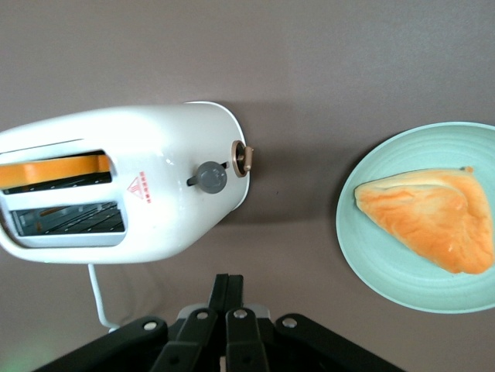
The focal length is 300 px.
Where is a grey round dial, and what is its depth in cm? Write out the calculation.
Position in the image: (210, 177)
Endpoints: (197, 171), (226, 182)
Apparent size = √((226 - 197)² + (182 - 171)²) = 31 px
True size ≈ 2.3 cm
Depth = focal length · true size / apparent size = 300 · 2.3 / 31 = 22.3 cm
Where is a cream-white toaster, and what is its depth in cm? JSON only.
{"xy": [155, 139], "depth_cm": 21.7}
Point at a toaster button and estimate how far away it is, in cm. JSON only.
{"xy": [243, 159], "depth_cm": 32.1}
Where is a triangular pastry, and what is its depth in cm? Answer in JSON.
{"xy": [428, 218], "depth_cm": 27.3}
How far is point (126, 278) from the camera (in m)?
0.471
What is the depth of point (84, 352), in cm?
8.9
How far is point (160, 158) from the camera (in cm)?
21.6
